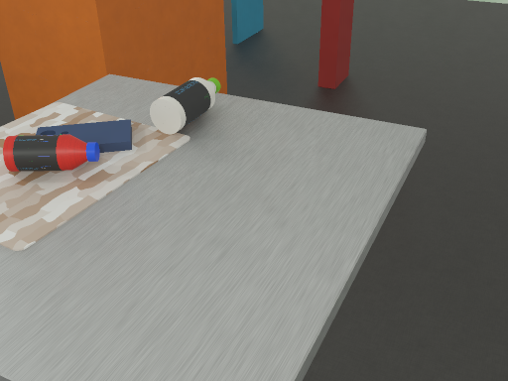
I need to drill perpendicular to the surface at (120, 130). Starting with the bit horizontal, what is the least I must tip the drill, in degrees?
~90 deg
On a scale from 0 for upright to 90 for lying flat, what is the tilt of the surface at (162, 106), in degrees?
~0 deg
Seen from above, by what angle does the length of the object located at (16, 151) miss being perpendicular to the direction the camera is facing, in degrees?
~1 deg
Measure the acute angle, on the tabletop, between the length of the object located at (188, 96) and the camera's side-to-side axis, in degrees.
~63 deg
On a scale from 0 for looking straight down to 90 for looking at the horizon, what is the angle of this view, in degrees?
~59 deg
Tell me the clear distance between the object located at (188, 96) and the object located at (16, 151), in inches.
~5.3 inches
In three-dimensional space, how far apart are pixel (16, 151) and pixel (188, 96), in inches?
~11.7 inches
